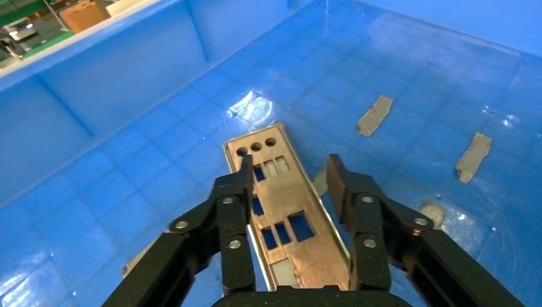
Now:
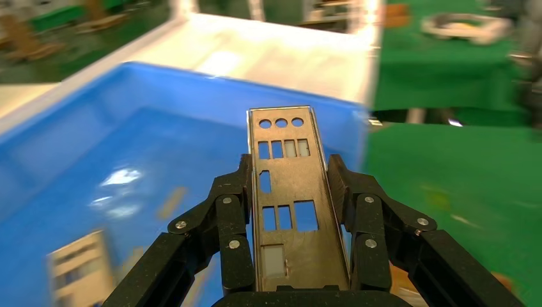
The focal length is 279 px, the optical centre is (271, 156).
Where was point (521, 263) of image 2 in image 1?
out of view
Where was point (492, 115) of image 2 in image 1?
out of view
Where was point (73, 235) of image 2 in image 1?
[231, 131]
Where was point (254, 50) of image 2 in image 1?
out of view
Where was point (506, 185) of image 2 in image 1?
out of view
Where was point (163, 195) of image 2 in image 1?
[343, 109]
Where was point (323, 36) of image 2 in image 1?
out of view
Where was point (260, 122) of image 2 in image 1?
moved
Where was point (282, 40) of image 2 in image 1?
out of view
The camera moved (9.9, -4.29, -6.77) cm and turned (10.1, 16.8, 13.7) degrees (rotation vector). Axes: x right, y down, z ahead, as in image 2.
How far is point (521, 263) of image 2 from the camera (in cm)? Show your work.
Match in image 1: out of view, so can't triangulate
Depth by eye: about 44.3 cm
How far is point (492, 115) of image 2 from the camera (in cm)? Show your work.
Match in image 1: out of view, so can't triangulate
Depth by eye: about 118.4 cm
